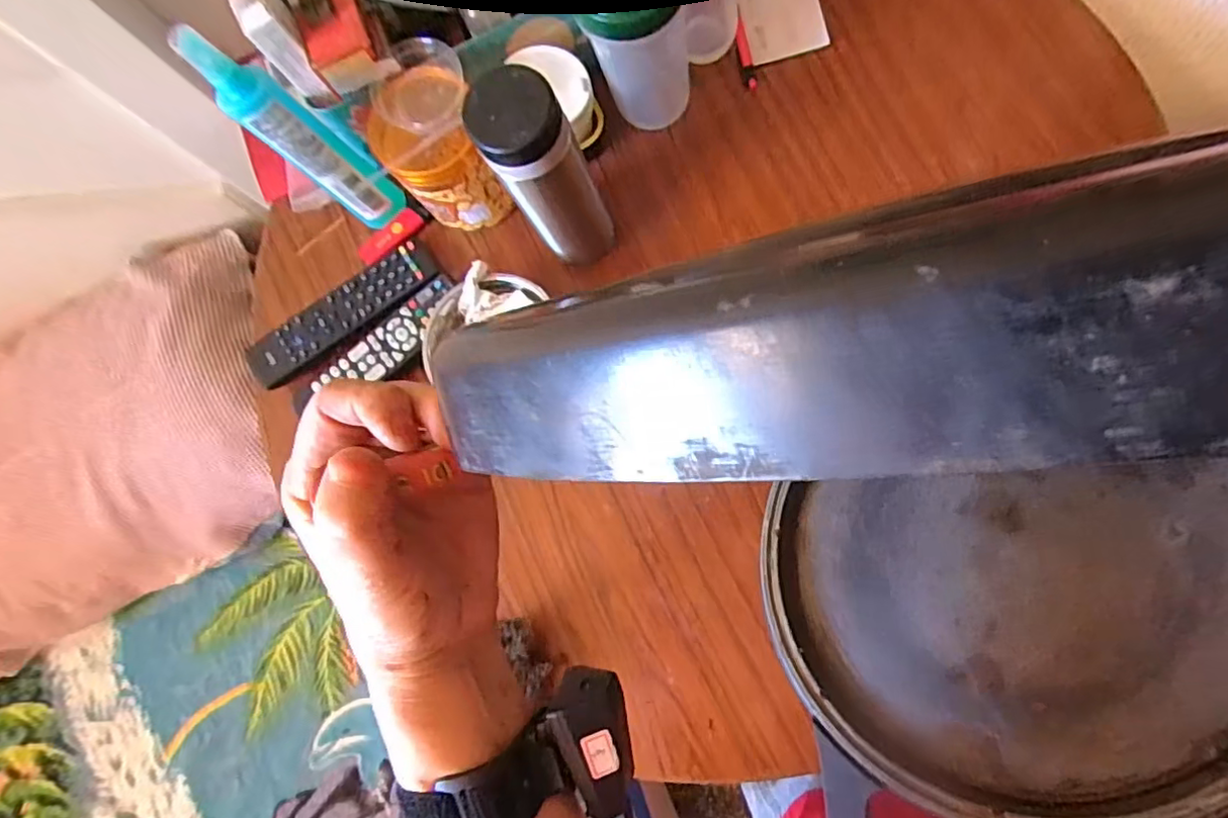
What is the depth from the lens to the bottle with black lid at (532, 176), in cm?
49.6
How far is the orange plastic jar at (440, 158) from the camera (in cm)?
55.3
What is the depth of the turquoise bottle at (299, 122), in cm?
51.1
